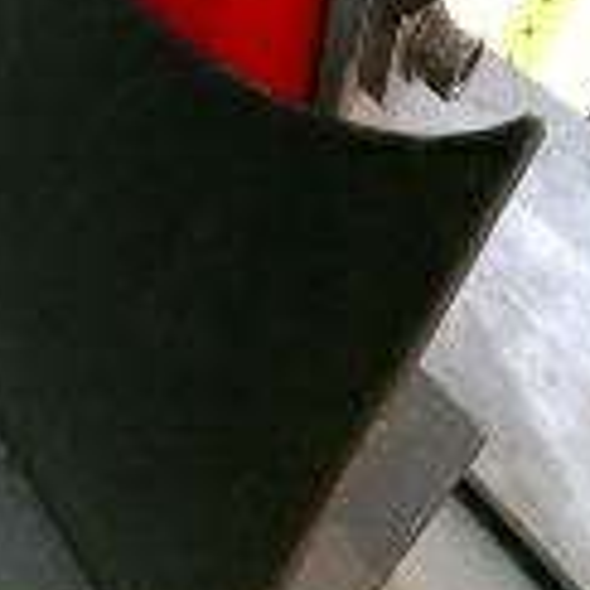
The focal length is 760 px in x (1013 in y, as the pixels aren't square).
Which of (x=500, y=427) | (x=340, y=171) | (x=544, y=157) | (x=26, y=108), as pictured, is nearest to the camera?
(x=340, y=171)

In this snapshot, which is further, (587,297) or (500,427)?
(587,297)

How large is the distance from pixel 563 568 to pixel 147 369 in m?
0.23

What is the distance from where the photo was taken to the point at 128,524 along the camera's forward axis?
0.364 ft

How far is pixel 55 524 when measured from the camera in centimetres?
11.5

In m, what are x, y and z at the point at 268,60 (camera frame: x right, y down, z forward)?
(-0.004, -0.028, 0.119)

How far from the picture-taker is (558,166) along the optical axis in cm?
41.3

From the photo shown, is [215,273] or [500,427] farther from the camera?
[500,427]

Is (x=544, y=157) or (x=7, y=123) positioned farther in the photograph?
(x=544, y=157)

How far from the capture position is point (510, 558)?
0.31 meters

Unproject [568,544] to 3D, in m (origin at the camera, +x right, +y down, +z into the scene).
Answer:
(0.099, 0.068, 0.305)

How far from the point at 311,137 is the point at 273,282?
1.6 cm

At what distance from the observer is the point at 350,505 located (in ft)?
0.59

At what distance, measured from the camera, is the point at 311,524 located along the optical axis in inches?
4.01

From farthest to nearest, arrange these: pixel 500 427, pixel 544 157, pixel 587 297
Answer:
pixel 544 157 → pixel 587 297 → pixel 500 427

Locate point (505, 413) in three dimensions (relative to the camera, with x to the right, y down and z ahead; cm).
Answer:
(8.4, 3.5, 32.9)

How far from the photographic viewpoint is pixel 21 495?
11.4 cm

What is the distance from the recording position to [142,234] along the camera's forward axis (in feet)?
0.37

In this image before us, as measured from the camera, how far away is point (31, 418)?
0.12m

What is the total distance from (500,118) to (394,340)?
351 mm

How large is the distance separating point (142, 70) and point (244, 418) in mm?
43

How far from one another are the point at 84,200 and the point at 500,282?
10.94 inches
